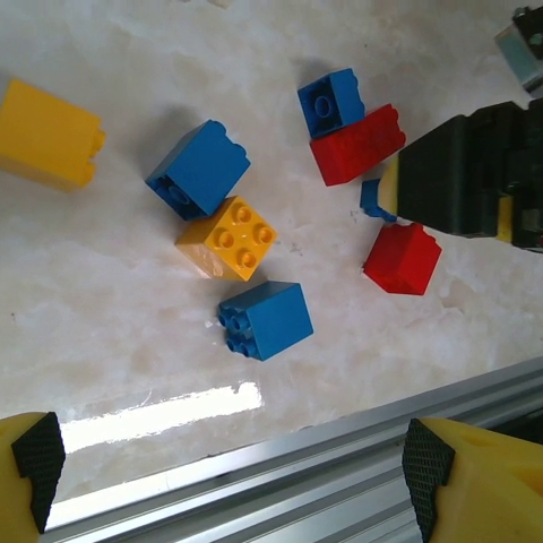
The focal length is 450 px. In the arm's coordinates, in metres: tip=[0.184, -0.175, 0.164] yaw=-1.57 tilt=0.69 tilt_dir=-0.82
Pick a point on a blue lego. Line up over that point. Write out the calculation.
Blue lego: pixel (200, 170)
Spot straight below the gripper: (77, 341)
Offset right in the picture ≈ 0.052 m
Offset up in the picture ≈ 0.086 m
Picture right, in the arm's axes = (cos(yaw), sin(yaw)) = (cos(-1.57), sin(-1.57)) = (0.001, -1.000)
Picture up, in the arm's axes = (-sin(yaw), cos(yaw)) = (1.000, 0.001)
Move = offset right × picture right + offset up × picture up = 0.052 × (0.001, -1.000) + 0.086 × (1.000, 0.001) = (0.086, -0.052) m
New position = tip + move = (0.184, -0.175) + (0.086, -0.052) = (0.270, -0.227) m
Length of the move = √(0.086² + (-0.052)²) = 0.100 m
Lined up already (within 0.02 m)? 0.100 ≥ 0.02, so no
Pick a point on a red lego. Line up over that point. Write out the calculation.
Red lego: pixel (348, 152)
Spot straight below the gripper: (77, 341)
Offset right in the picture ≈ 0.161 m
Offset up in the picture ≈ 0.112 m
Picture right, in the arm's axes = (cos(yaw), sin(yaw)) = (cos(-1.57), sin(-1.57)) = (0.001, -1.000)
Picture up, in the arm's axes = (-sin(yaw), cos(yaw)) = (1.000, 0.001)
Move = offset right × picture right + offset up × picture up = 0.161 × (0.001, -1.000) + 0.112 × (1.000, 0.001) = (0.112, -0.161) m
New position = tip + move = (0.184, -0.175) + (0.112, -0.161) = (0.296, -0.336) m
Length of the move = √(0.112² + (-0.161)²) = 0.196 m
Lined up already (within 0.02 m)? 0.196 ≥ 0.02, so no
